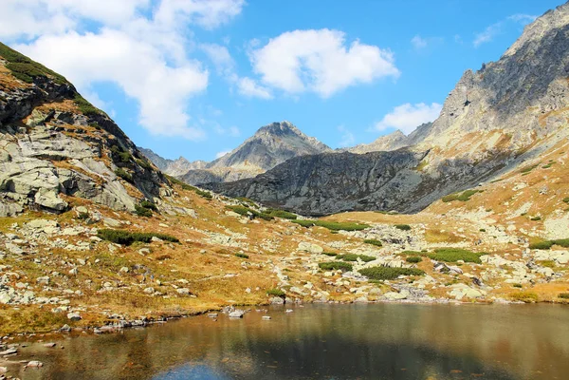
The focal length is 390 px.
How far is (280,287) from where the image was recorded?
136 feet

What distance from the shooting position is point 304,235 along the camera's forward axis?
74.4 meters

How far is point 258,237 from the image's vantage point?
66125mm

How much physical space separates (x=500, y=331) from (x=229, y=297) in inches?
912

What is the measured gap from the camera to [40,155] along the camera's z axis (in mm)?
53562

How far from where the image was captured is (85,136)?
65062 millimetres

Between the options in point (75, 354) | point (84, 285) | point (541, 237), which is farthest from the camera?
point (541, 237)

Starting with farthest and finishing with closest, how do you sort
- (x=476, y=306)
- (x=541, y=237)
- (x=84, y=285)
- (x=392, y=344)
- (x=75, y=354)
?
(x=541, y=237), (x=476, y=306), (x=84, y=285), (x=392, y=344), (x=75, y=354)

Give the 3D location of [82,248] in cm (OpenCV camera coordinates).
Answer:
(-1951, 562, 3728)

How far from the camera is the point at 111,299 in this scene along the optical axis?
3030cm

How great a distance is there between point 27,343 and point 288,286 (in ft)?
81.8

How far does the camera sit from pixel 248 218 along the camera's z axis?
76.1m

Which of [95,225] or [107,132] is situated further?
[107,132]

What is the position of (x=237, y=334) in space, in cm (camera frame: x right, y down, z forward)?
(-321, 989, 2645)

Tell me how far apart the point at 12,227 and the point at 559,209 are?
3284 inches

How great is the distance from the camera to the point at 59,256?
33875mm

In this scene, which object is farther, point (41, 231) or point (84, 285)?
point (41, 231)

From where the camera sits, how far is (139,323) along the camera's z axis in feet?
91.0

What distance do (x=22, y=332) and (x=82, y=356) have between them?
578 centimetres

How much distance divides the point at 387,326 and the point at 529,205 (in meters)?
64.8

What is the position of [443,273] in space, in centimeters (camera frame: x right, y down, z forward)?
(2008, 1049, 4891)

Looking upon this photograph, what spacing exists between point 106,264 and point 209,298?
393 inches

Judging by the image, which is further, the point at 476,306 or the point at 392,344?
the point at 476,306
